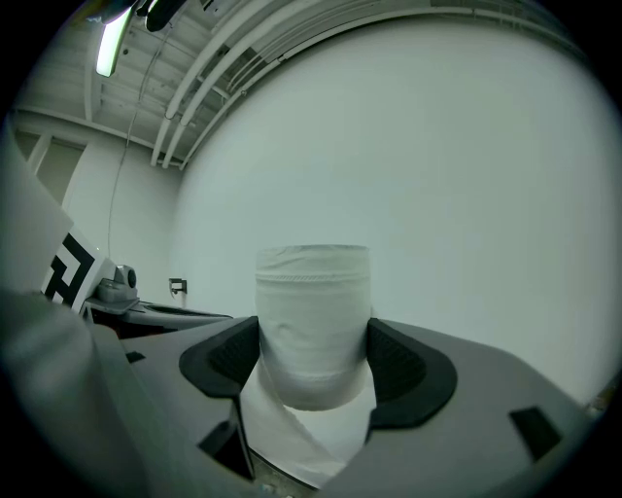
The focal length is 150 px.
1. When you look at this picture and think about how far things are from the camera, which would you say is nearer, the point at 303,322 or the point at 410,313? Format: JSON
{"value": "point at 303,322"}
2. Looking at this photo, what's the depth of the point at 341,192? [m] Format: JSON
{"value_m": 0.301}
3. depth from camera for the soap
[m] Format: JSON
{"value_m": null}
4. Locate the roll and estimate the distance from the camera (m). Format: JSON
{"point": [314, 321], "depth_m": 0.065}
